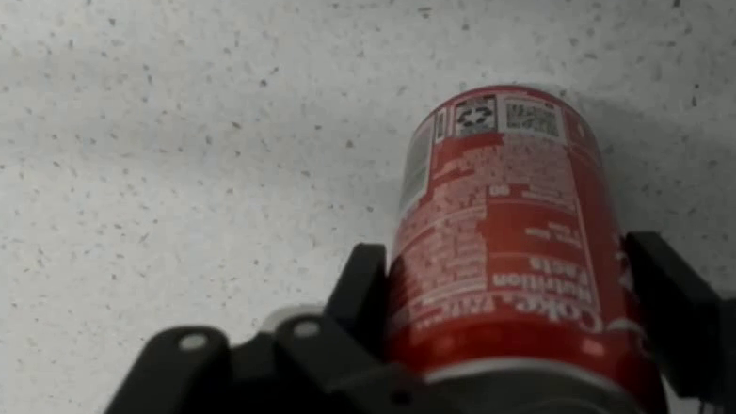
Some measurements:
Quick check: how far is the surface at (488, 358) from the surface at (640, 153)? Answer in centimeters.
10.3

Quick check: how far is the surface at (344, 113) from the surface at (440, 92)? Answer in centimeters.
3.1

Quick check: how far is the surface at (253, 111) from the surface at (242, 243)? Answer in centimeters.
5.6

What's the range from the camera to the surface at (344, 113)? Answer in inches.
8.2

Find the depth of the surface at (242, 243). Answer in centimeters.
25.1

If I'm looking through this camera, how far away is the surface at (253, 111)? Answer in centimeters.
21.7

